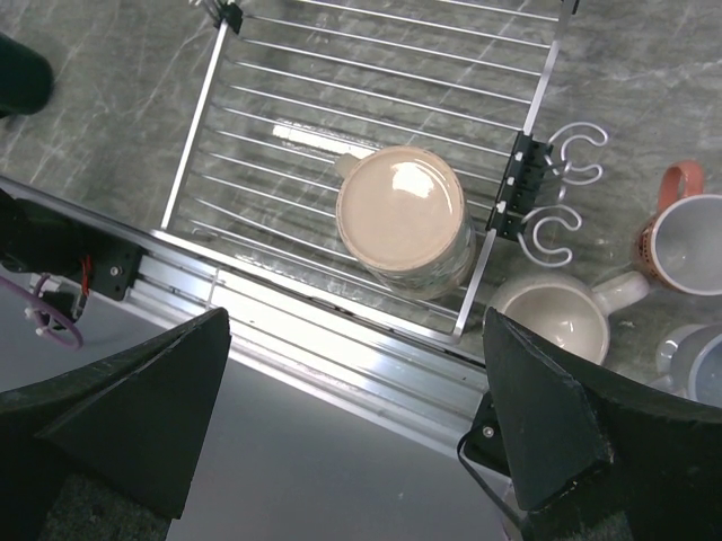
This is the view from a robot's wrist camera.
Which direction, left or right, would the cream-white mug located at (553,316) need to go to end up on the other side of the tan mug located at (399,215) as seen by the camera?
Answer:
left
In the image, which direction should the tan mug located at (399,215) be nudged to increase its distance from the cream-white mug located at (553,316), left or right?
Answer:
left
